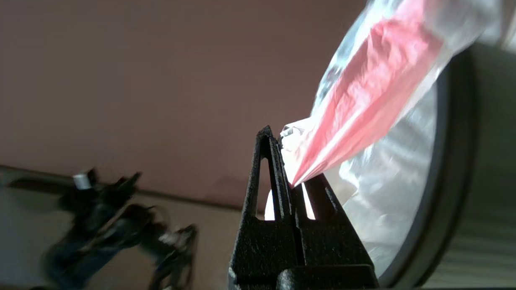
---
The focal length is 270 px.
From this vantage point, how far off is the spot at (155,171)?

About 32.6 in

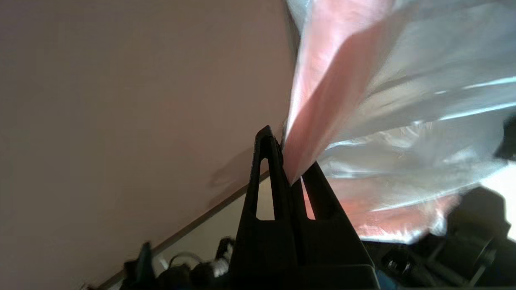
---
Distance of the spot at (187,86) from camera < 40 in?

Yes

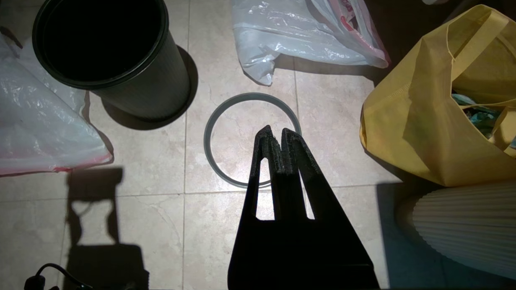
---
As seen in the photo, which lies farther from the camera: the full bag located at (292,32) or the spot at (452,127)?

The full bag located at (292,32)

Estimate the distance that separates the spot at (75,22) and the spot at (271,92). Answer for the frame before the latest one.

About 17.5 in

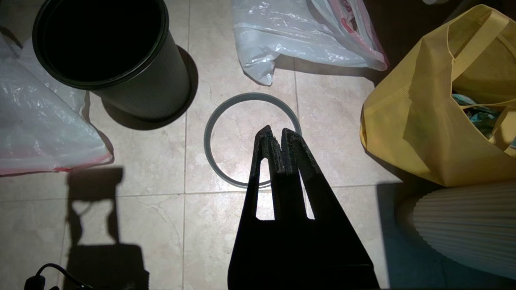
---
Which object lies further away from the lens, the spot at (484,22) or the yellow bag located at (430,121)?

The yellow bag located at (430,121)

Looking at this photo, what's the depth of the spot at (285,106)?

About 28.8 in

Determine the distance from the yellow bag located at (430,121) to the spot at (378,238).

About 12.2 in

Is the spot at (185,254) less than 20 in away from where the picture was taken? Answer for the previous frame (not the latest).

No

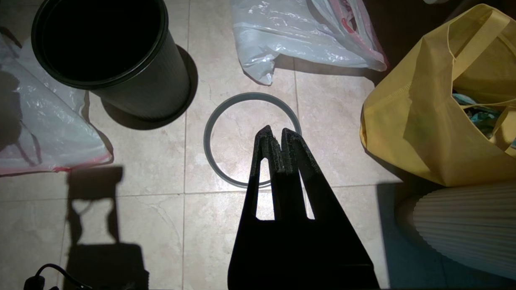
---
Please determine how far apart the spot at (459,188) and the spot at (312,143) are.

About 12.8 in

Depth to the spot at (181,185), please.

About 27.3 in

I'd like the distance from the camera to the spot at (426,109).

About 19.7 in

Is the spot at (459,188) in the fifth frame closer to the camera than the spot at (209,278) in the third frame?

Yes

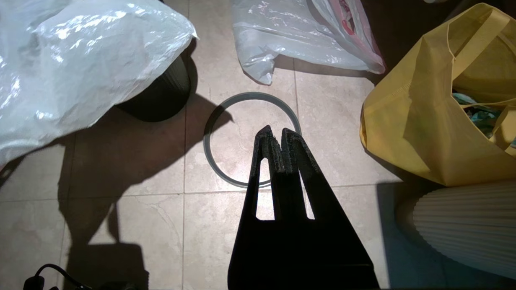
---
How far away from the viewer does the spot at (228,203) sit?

About 26.7 in

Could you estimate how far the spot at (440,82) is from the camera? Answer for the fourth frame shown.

About 17.0 in

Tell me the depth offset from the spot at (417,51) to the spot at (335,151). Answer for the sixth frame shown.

About 9.0 in

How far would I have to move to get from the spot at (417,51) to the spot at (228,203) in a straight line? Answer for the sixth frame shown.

About 20.3 in

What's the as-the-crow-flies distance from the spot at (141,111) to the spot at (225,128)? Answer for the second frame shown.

About 8.0 in

